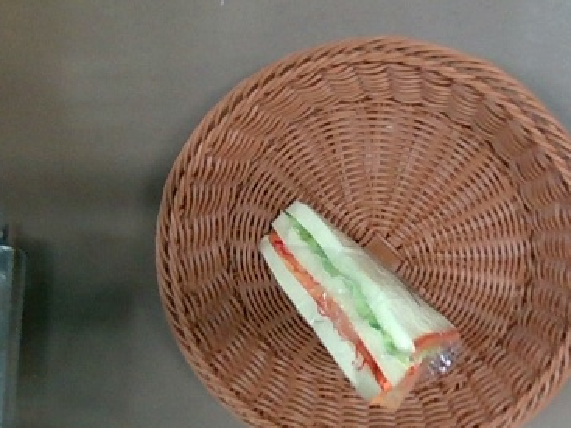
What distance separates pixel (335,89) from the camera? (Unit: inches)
Approximately 15.5 inches.
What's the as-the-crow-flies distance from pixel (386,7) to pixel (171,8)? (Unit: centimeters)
I'd say 14.6 centimeters.
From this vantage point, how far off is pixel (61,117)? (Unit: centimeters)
Approximately 46.2 centimeters.
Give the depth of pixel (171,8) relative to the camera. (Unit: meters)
It's roughly 0.431 meters from the lens.
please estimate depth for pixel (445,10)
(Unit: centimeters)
39.5 centimeters from the camera.
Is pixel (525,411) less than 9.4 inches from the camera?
No
